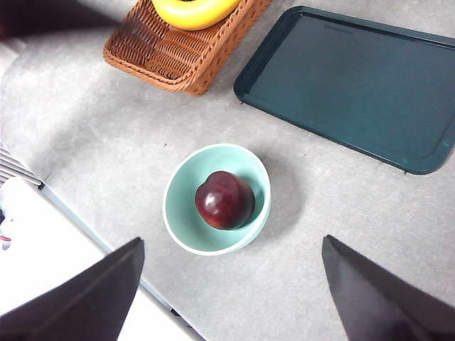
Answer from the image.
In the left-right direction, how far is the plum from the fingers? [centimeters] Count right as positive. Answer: -0.8
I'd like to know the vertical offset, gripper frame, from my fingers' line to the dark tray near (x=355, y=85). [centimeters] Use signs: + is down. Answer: -2.7
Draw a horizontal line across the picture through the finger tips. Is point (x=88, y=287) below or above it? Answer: below
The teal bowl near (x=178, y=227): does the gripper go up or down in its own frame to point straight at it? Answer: down
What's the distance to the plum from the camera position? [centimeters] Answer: 32.2
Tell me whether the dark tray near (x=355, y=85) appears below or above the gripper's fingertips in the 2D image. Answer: above
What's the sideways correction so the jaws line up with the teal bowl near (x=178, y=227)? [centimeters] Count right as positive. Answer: -5.9
